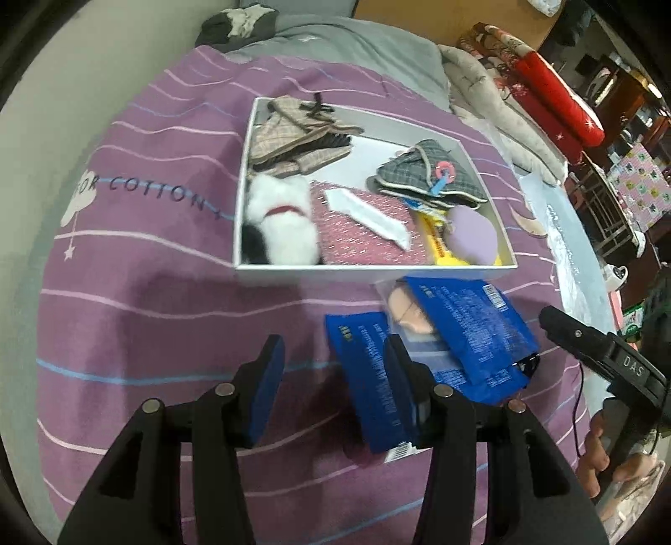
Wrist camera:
camera-to-spot at (212,424) distance: 6 cm
direct distance the spot at (371,426)–the spot at (357,252): 12 cm
distance from the spot at (212,424) to the spot at (284,159): 21 cm
distance the spot at (433,91) to the spot at (490,242): 57 cm
